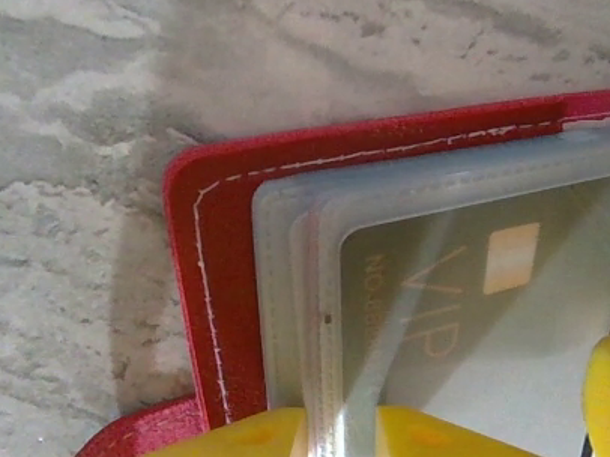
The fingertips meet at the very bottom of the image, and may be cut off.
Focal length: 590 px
**How much do I need to move up or down, in my own frame, to center the gripper on the dark credit card seen at <490, 307>? In centimetres, please.**
1.9 cm up

**How far must the jaws travel forward to reach the level of the dark credit card seen at <490, 307>? In centimetres, please.**
roughly 0.9 cm

**State whether the red cover seen at <193, 262> appears left or right of the gripper.**
left

**How far left/right must the TCP travel to sit in line with the dark credit card seen at <490, 307>? In centimetres, please.**
2.3 cm to the right

**camera to the red cover seen at <193, 262> distance pls
In centimetres, please.**
roughly 7.7 cm

